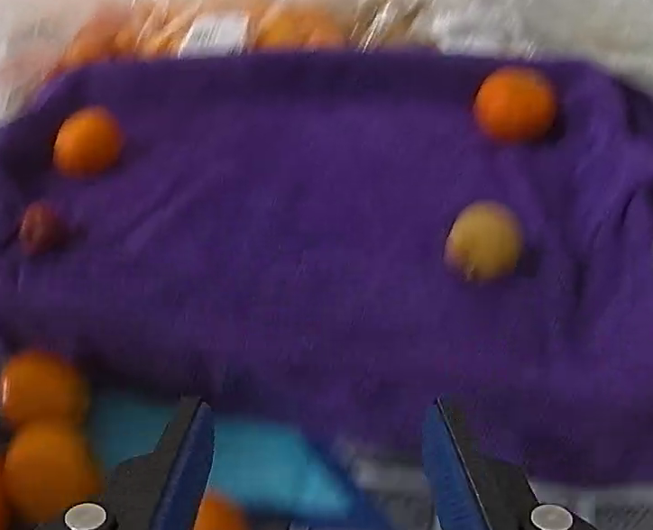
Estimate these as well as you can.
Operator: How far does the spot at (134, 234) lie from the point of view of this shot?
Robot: 25 centimetres
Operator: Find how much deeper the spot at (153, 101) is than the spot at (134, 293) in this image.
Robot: 10 centimetres
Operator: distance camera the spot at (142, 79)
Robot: 33 centimetres
